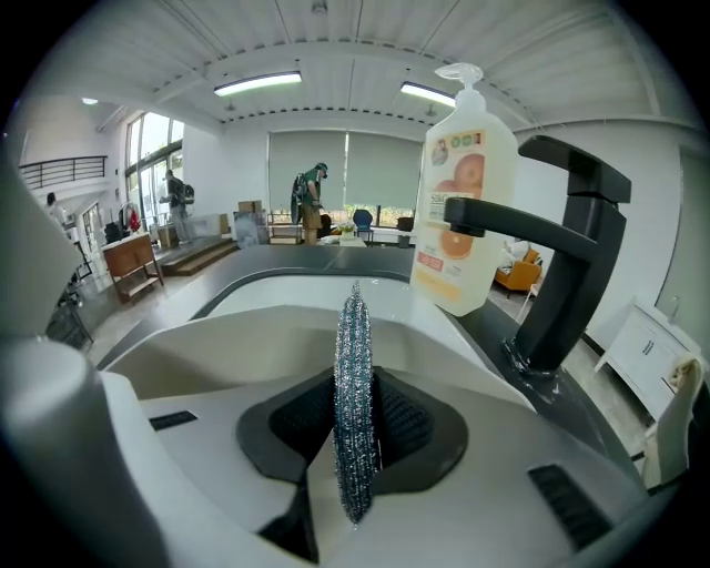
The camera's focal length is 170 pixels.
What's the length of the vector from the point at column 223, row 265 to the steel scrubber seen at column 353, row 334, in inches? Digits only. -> 12.8
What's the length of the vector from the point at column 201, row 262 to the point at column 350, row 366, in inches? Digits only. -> 127.8
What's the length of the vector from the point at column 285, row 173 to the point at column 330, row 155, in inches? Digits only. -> 38.8
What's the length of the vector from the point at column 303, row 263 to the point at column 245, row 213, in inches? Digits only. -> 137.3
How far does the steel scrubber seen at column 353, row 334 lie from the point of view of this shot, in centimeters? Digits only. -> 10.1
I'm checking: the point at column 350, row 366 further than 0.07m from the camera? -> Yep
